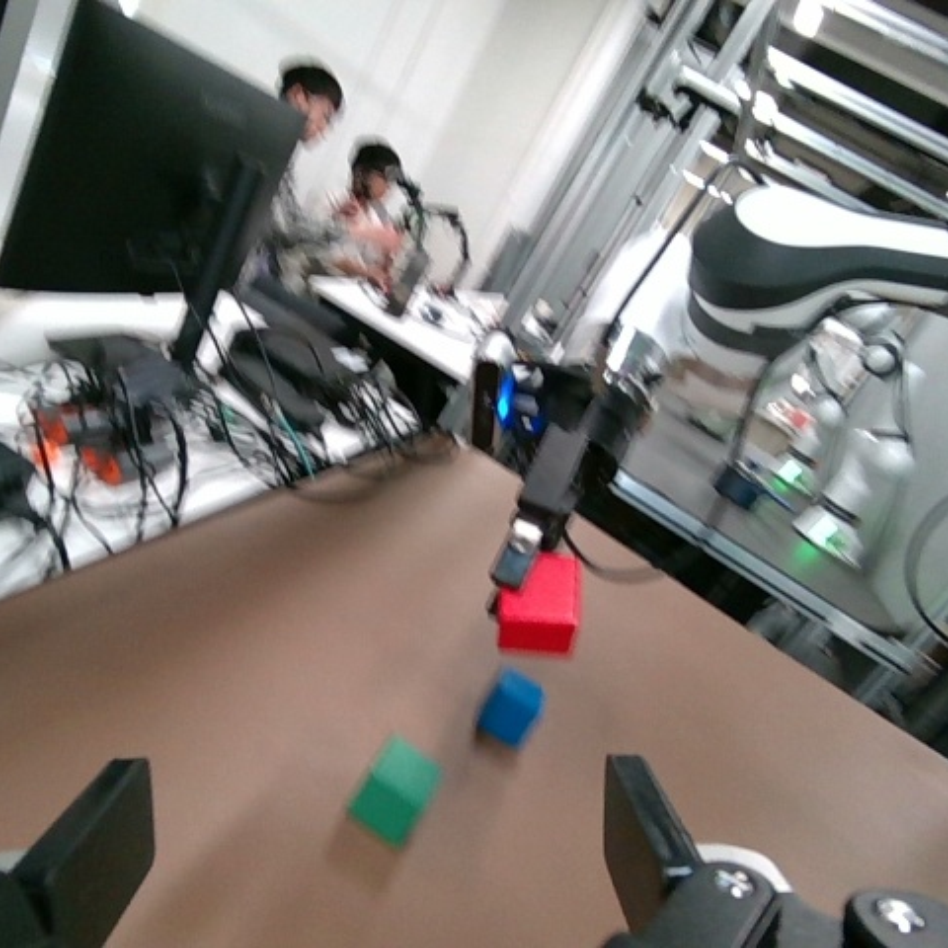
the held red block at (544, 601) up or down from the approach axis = Down
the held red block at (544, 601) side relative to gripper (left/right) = Right
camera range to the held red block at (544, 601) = 57.1 centimetres
